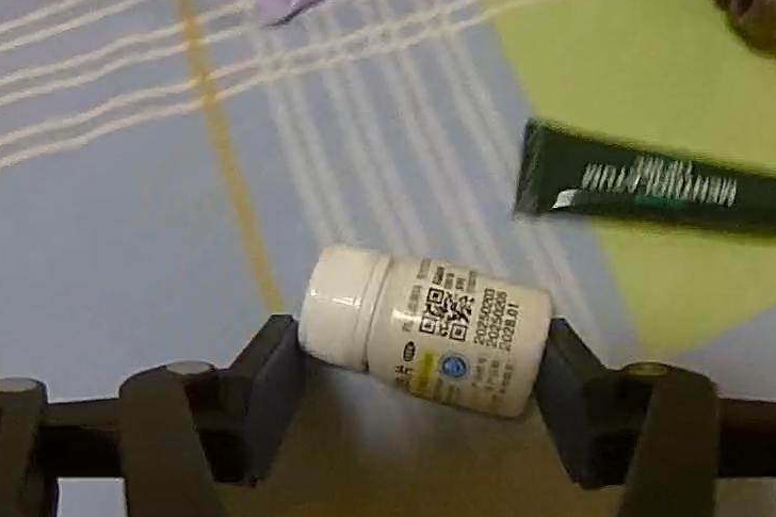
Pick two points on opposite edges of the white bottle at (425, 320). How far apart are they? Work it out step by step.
True span ≈ 2.5 cm
Endpoints: (405, 391), (442, 261)
Apparent span = sqrt((442 - 405)^2 + (391 - 261)^2) = 135 px
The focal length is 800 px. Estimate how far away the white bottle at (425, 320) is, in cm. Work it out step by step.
Depth = focal length * true span / apparent span = 800 * 2.5 / 135 = 14.8 cm
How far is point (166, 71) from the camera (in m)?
0.191
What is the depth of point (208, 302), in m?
0.168
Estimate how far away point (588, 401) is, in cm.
10.7
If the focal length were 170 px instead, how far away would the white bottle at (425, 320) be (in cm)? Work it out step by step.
Depth = focal length * true span / apparent span = 170 * 2.5 / 135 = 3.1 cm
